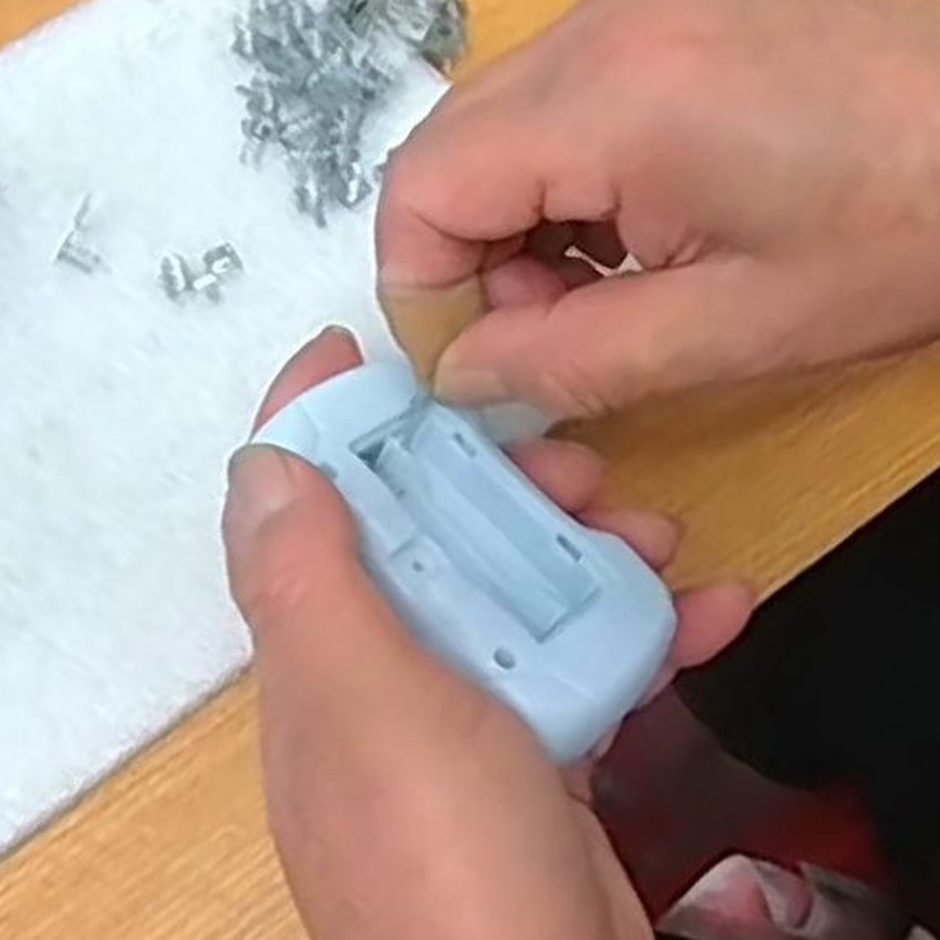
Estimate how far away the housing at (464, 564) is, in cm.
24.5
